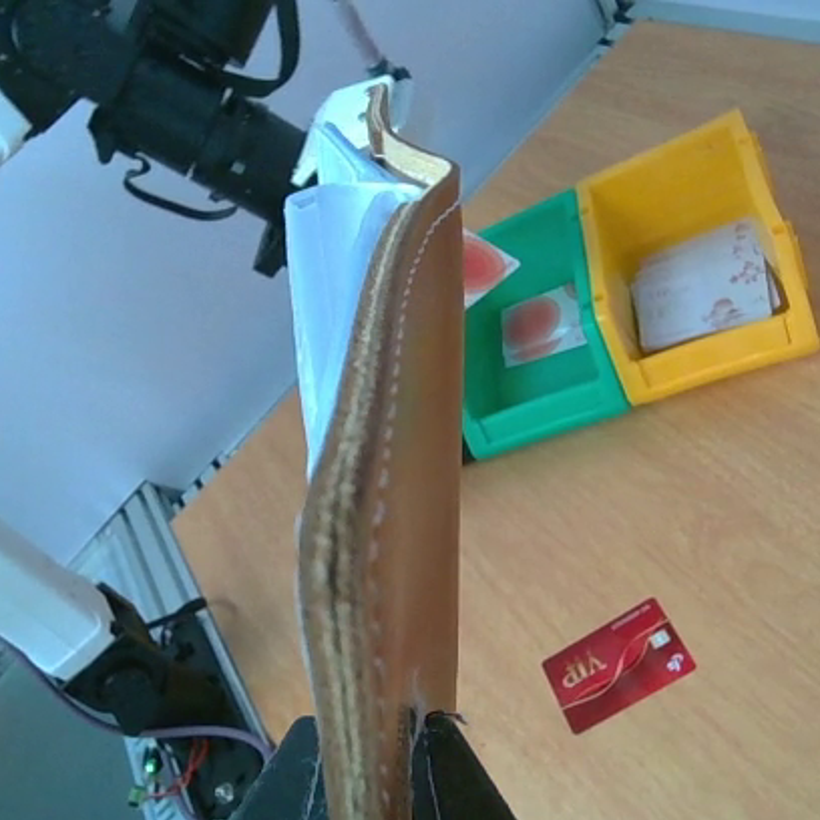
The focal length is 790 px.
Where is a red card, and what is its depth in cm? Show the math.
Position in the image: (630, 658)
Edges: (557, 701), (675, 632)
Apparent span = √((675 − 557)² + (701 − 632)²) = 137 px
Actual span ≈ 8.5 cm
Distance from the camera = focal length × actual span / apparent span = 790 × 8.5 / 137 = 49.0 cm
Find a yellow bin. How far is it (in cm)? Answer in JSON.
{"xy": [676, 191], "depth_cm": 57.8}
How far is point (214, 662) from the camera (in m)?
0.693
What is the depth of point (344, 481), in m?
0.070
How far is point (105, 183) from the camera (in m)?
0.713
